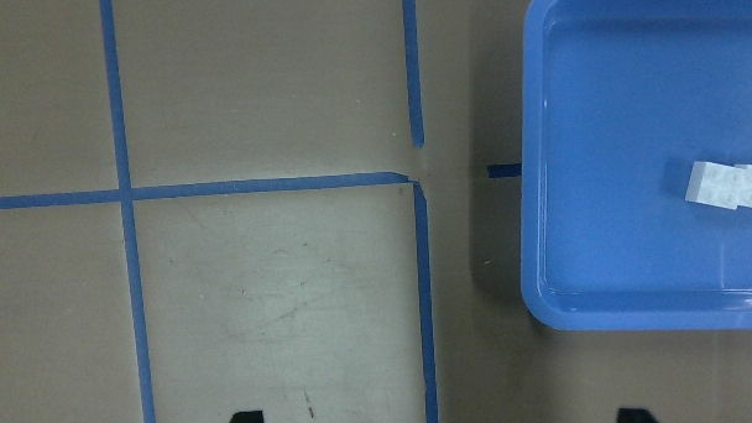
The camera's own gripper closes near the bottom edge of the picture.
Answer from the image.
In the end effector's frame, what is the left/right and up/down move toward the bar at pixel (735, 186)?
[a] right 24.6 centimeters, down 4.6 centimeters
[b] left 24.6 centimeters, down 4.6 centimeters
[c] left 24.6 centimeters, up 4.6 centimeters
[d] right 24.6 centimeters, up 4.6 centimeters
d
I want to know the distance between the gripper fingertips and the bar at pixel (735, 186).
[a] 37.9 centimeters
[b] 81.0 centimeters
a
